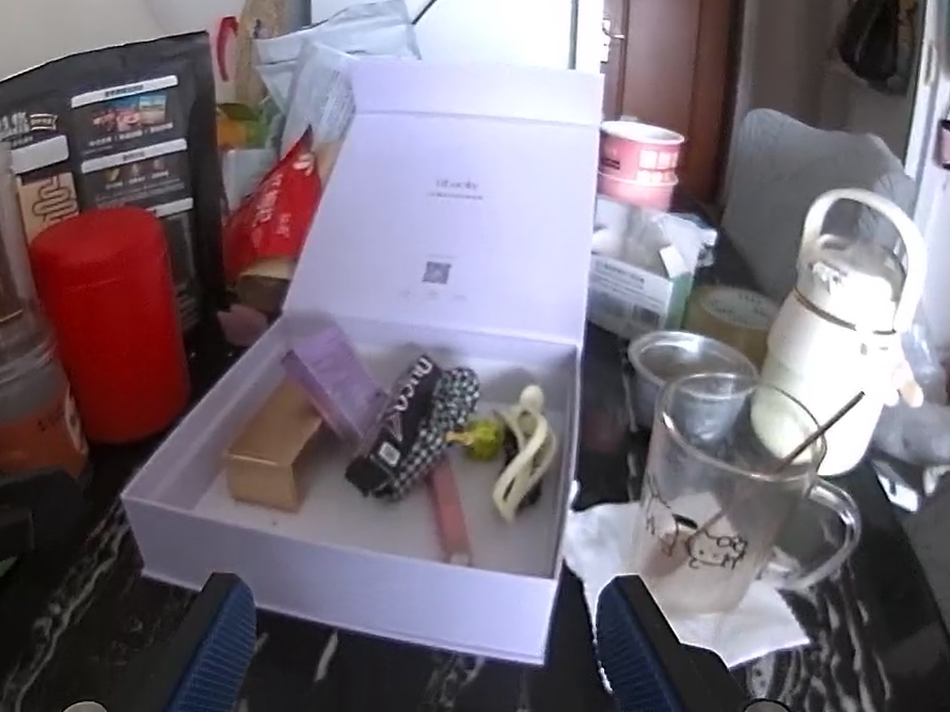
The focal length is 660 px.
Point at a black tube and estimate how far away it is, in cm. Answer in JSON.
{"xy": [400, 445], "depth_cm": 37.2}
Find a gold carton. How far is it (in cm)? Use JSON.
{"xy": [275, 456], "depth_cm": 36.8}
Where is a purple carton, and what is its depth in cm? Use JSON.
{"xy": [334, 381], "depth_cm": 40.1}
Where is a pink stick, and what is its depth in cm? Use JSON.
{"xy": [448, 520], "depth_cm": 36.4}
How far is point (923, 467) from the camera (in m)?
1.435
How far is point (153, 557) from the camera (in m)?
0.329
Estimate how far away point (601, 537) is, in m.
0.365
